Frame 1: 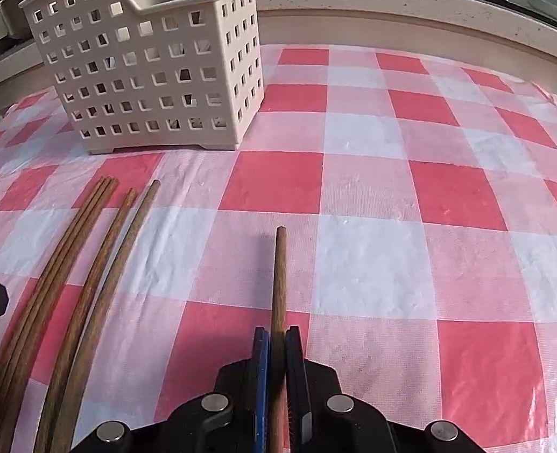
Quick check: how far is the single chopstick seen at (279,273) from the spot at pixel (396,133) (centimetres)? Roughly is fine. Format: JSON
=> {"result_cm": 15}
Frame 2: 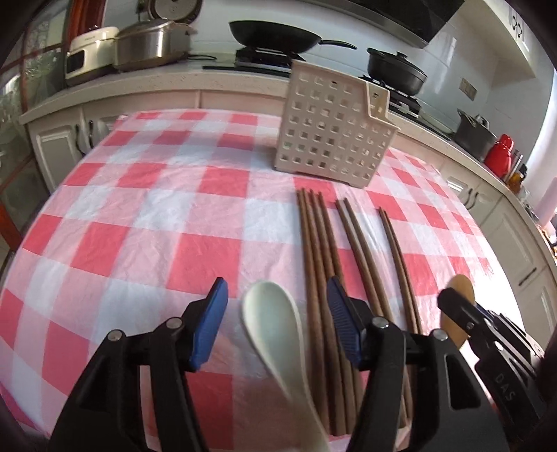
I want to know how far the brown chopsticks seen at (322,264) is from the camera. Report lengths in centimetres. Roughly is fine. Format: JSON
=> {"result_cm": 19}
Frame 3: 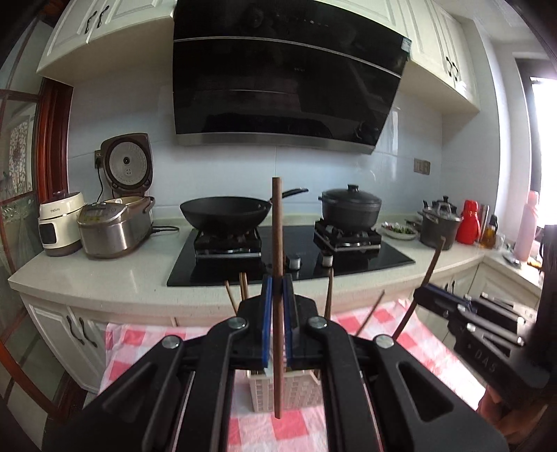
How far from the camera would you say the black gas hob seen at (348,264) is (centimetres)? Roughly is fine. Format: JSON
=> {"result_cm": 65}
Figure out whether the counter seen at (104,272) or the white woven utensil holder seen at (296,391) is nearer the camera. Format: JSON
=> {"result": "white woven utensil holder"}
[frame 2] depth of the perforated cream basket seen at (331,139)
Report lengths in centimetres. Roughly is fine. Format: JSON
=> {"result_cm": 24}
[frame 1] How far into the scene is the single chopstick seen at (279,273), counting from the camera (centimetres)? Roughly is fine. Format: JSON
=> {"result_cm": 15}
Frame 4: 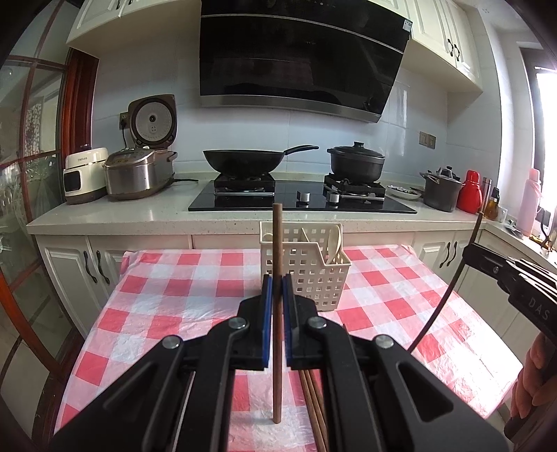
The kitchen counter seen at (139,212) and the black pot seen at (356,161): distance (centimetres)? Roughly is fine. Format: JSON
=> {"result_cm": 77}
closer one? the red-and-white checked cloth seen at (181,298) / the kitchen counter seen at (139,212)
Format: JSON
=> {"result": "red-and-white checked cloth"}
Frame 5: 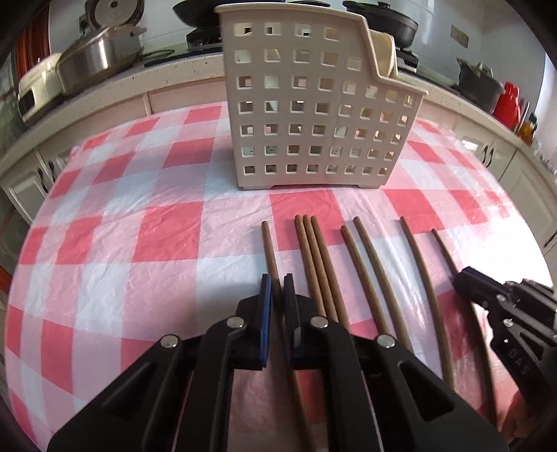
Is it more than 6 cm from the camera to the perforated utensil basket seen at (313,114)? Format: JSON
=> {"result": true}
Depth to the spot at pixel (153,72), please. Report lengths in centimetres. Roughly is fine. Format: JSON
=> {"result_cm": 23}
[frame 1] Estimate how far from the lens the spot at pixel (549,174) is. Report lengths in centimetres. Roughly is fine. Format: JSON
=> {"result_cm": 20}
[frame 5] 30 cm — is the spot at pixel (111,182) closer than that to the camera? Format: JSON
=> {"result": true}
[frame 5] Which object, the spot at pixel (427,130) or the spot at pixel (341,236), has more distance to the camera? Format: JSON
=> {"result": "spot at pixel (427,130)"}
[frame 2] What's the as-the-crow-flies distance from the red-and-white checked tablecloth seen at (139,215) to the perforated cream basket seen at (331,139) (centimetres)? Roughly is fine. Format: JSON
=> {"result_cm": 24}
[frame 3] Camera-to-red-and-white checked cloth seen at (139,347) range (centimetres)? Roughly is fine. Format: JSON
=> {"result_cm": 37}
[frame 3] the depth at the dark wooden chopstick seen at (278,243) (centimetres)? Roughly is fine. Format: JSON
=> {"result_cm": 15}
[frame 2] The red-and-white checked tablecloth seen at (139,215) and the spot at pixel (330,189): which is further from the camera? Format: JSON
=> {"result": "spot at pixel (330,189)"}
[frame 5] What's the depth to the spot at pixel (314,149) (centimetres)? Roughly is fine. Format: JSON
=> {"result_cm": 16}
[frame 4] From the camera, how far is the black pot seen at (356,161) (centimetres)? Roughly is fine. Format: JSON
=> {"result_cm": 74}
